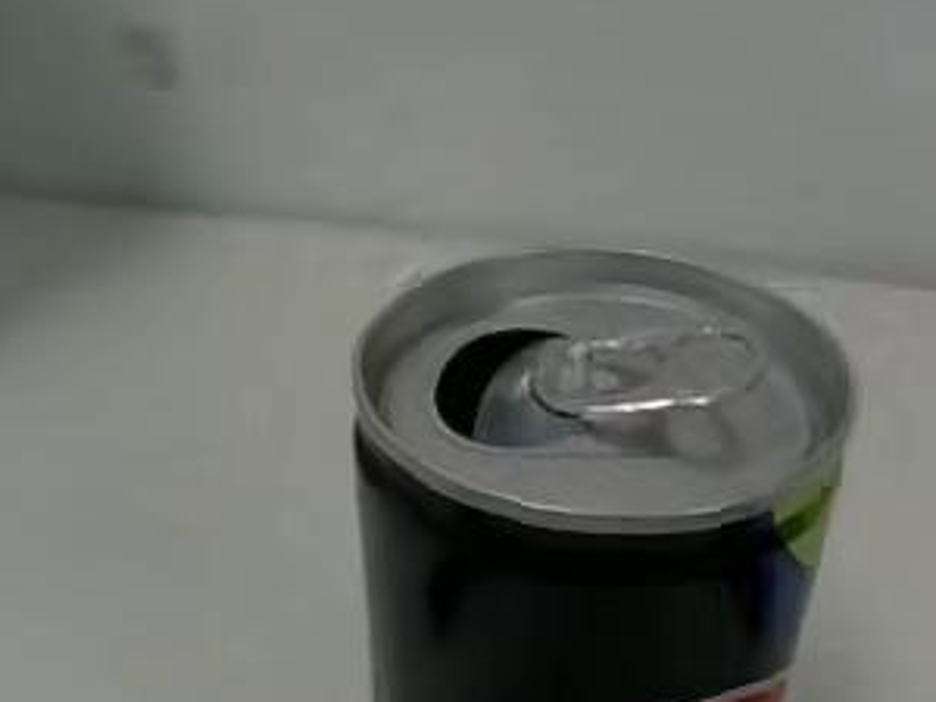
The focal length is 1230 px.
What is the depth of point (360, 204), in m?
0.38
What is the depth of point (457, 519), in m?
0.11
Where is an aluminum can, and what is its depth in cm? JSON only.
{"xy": [600, 656], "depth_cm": 11.9}
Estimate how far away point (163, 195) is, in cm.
38.8
